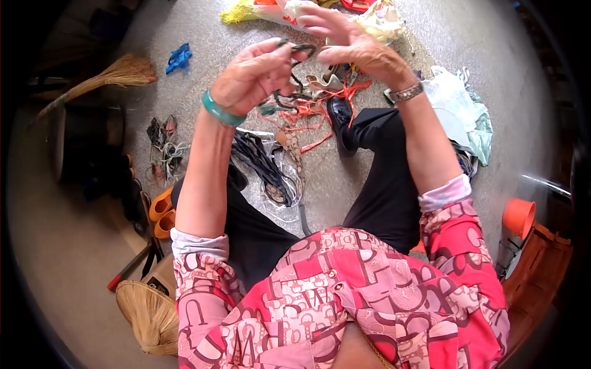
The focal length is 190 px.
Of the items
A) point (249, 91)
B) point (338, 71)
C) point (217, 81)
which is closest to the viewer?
point (217, 81)

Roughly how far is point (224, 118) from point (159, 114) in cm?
72.6

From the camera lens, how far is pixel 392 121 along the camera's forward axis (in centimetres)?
30.3

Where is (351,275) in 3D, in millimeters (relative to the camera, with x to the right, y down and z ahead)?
(69, 115, 211)

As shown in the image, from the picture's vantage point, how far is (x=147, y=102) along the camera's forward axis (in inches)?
24.78

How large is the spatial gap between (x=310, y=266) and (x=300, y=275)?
0.019 m

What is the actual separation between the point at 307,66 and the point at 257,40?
231 mm

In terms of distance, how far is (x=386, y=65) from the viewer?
177mm

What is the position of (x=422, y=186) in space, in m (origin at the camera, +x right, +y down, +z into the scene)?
(0.188, 0.003, 0.236)

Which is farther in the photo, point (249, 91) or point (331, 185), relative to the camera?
point (331, 185)

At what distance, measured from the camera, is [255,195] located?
0.738m

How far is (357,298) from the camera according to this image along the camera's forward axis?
172 millimetres

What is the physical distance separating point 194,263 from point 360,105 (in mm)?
713

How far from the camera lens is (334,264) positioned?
22.6cm

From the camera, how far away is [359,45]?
173 millimetres

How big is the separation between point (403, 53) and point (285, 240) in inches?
34.08

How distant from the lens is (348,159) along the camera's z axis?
70.6 centimetres

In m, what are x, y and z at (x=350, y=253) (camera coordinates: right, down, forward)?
(0.069, 0.089, 0.225)

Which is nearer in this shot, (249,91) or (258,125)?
(249,91)

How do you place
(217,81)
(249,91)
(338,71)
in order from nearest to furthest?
(217,81) → (249,91) → (338,71)

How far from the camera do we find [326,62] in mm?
188

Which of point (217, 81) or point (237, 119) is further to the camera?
point (237, 119)

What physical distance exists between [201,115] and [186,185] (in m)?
0.092
